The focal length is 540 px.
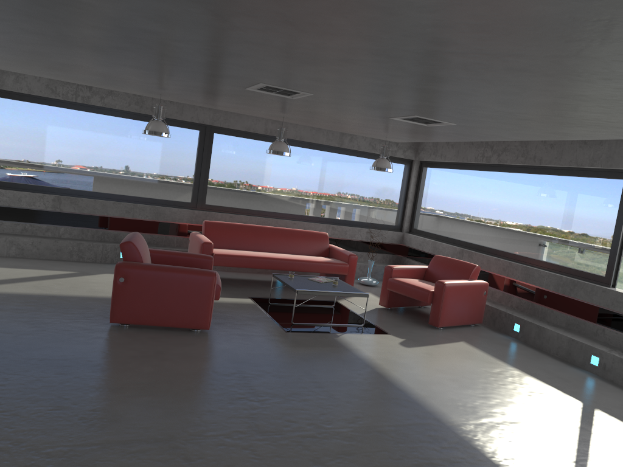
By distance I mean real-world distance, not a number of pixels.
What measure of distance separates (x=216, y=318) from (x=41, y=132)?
4542 millimetres

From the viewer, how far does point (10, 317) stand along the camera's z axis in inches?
213

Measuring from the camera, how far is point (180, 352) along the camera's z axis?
511 centimetres

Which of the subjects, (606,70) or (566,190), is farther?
(566,190)

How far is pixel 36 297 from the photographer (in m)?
6.24

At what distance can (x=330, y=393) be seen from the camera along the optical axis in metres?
4.63

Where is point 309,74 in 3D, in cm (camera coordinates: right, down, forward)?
(-1, -131, 445)

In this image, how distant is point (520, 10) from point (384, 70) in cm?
162

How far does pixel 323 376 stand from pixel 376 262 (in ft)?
19.9

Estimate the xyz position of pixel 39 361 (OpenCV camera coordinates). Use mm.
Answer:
(-2234, 1053, 4437)

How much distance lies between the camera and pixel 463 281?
7566 mm

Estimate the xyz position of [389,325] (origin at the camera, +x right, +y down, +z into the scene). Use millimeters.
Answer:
(1044, 1233, 7263)

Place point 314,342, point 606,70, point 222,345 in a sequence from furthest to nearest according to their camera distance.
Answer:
point 314,342, point 222,345, point 606,70

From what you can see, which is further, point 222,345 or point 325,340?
point 325,340

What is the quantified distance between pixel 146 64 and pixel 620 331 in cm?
613

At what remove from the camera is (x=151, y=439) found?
11.4 ft

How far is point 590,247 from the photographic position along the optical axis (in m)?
7.22

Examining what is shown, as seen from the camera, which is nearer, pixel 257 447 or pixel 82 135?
pixel 257 447

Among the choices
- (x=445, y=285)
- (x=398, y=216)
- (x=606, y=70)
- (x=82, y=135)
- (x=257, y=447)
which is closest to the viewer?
(x=606, y=70)

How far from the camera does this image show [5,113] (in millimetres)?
8228

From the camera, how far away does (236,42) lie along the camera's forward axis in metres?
3.70

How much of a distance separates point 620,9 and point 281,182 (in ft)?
26.6

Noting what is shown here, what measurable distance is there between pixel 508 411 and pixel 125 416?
3.25 meters
